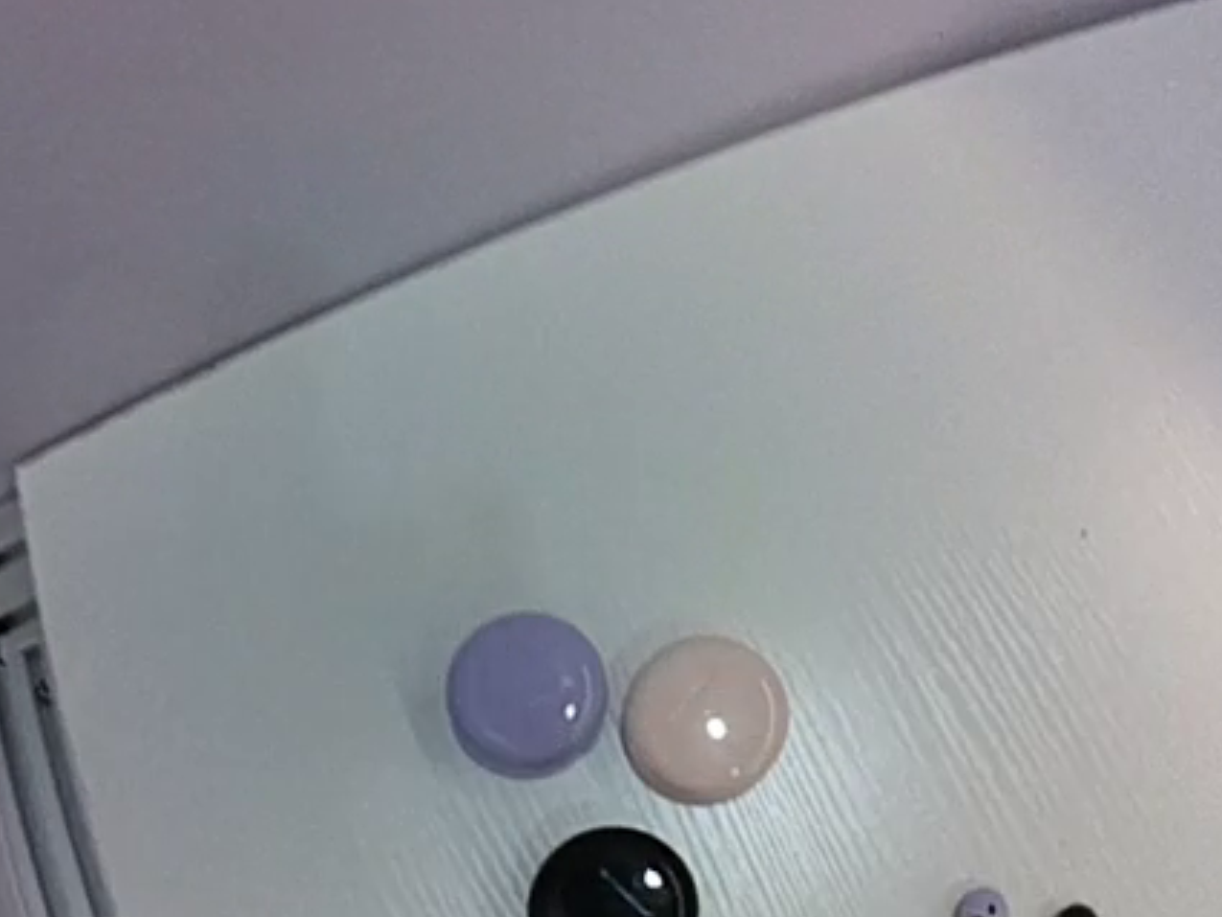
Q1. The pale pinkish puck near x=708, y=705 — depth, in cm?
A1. 28.4cm

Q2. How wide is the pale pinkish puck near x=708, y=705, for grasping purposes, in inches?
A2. 1.9in

